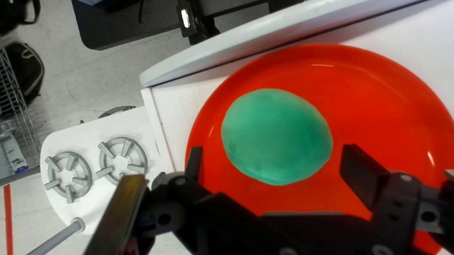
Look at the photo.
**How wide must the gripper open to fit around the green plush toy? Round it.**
7 centimetres

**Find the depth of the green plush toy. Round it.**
It's 15 centimetres away.

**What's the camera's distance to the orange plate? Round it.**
The orange plate sits about 18 centimetres away.

